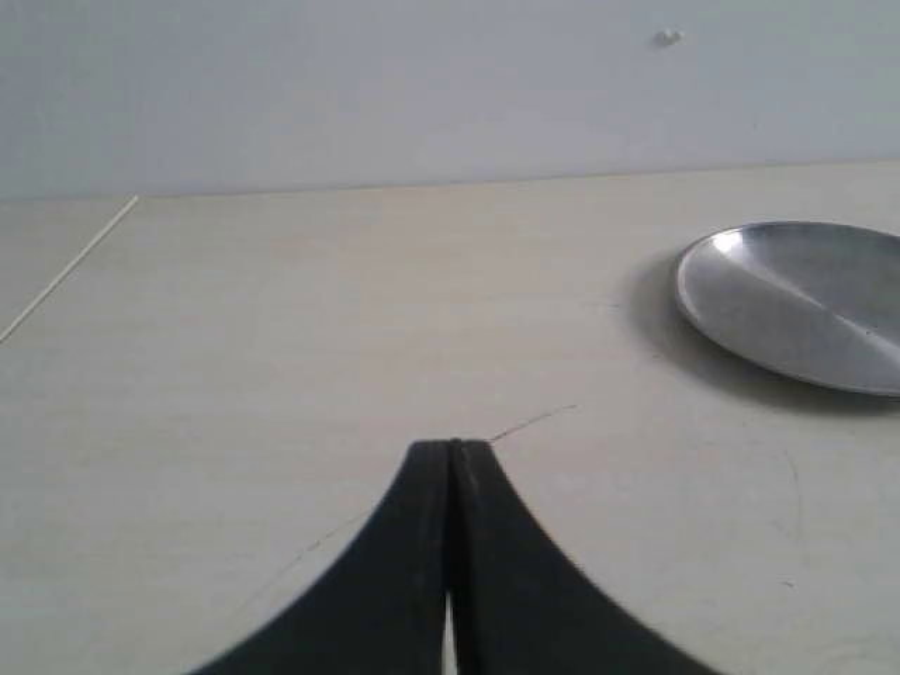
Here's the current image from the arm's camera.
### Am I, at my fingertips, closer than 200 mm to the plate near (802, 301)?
no

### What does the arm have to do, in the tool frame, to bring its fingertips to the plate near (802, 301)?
238 mm to the right, 91 mm down, 343 mm forward

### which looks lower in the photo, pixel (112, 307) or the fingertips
the fingertips

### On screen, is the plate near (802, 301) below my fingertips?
no

